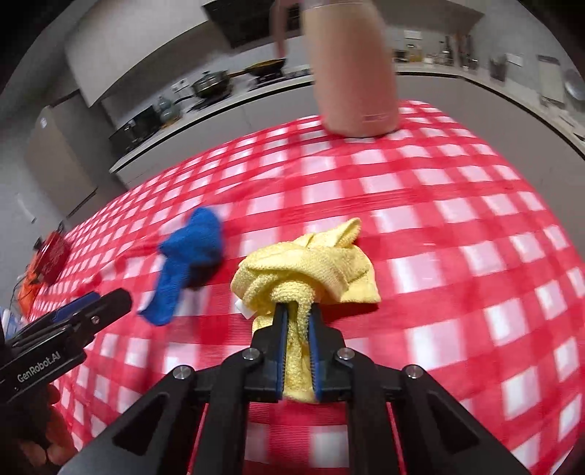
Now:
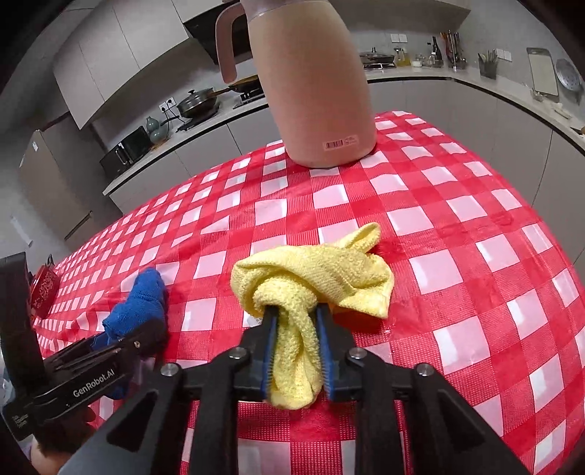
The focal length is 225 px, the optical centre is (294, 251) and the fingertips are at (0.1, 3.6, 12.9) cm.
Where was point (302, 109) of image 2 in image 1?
[346, 87]
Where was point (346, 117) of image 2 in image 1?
[380, 98]
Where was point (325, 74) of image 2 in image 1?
[366, 61]
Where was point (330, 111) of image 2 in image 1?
[368, 91]
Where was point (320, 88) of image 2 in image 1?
[362, 72]
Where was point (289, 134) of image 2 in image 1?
[331, 107]
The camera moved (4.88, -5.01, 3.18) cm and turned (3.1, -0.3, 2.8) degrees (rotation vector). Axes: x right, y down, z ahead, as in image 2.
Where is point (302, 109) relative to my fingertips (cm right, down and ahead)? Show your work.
Same point in image 1: (346, 87)
Lens distortion: too large to triangulate
Depth: about 20.7 cm
Right of the camera: about 0.8 cm
Down from the camera: about -15.3 cm
From the fingertips = (right, down, depth) - fingertips = (0.8, -15.3, 20.7) - (0.1, 3.6, 12.9) = (0.7, -18.9, 7.8) cm
Between the fingers? no
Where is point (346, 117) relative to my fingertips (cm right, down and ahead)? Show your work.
Same point in image 1: (380, 98)
Lens distortion: too large to triangulate
Depth: about 21.0 cm
Right of the camera: about 5.7 cm
Down from the camera: about -14.6 cm
From the fingertips = (right, down, depth) - fingertips = (5.7, -14.6, 21.0) - (0.1, 3.6, 12.9) = (5.6, -18.2, 8.1) cm
Between the fingers? no
